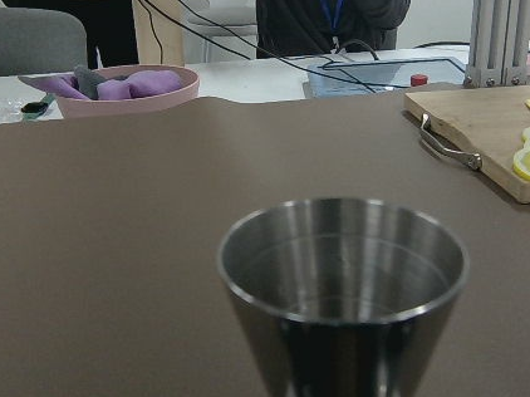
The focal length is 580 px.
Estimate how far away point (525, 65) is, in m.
0.691
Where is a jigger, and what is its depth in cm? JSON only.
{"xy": [344, 285], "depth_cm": 18.9}
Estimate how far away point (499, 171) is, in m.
0.446
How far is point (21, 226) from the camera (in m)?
0.405
